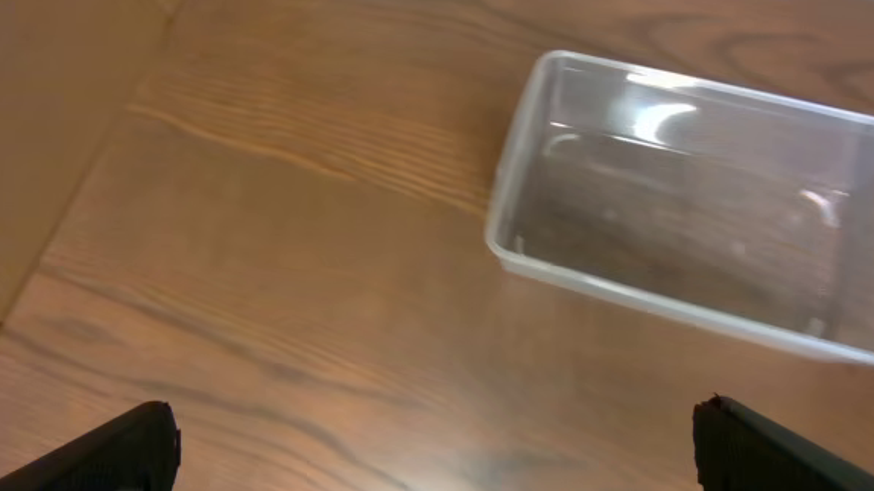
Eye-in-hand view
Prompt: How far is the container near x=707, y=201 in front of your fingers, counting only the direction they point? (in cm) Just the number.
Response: 36.6

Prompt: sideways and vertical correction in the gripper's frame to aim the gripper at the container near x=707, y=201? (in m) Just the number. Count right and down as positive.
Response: [+0.236, +0.092]

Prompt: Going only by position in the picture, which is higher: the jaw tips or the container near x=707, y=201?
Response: the container near x=707, y=201

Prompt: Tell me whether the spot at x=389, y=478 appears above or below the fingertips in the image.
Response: below

